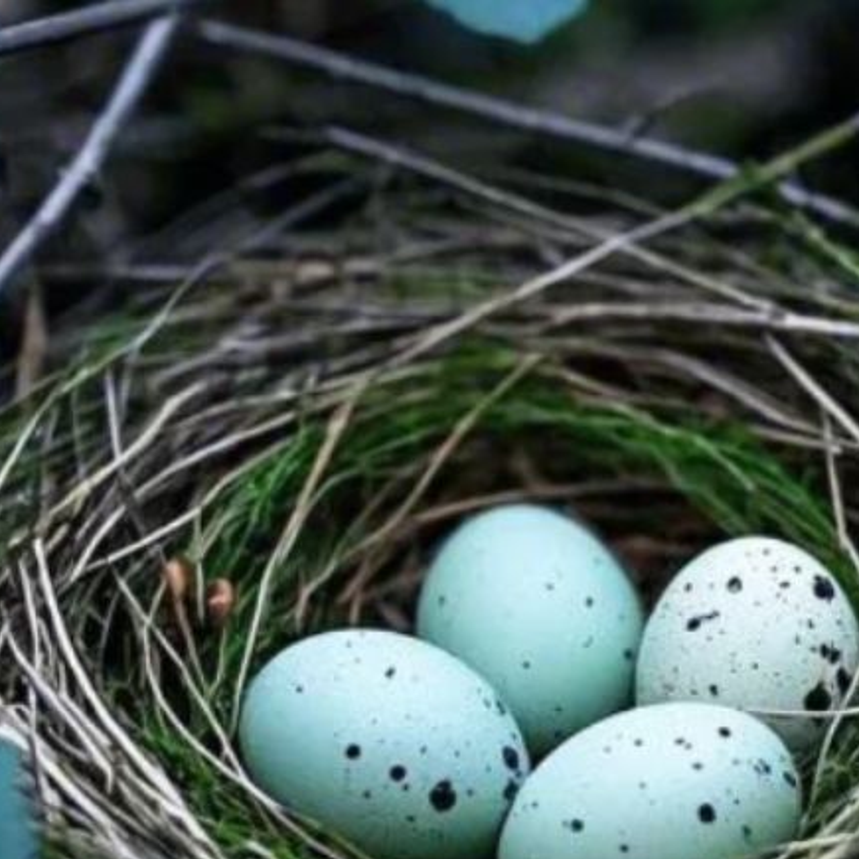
What's the z-distance of the speckled egg near (648, 806) from the camera in cm? 27.1 cm.
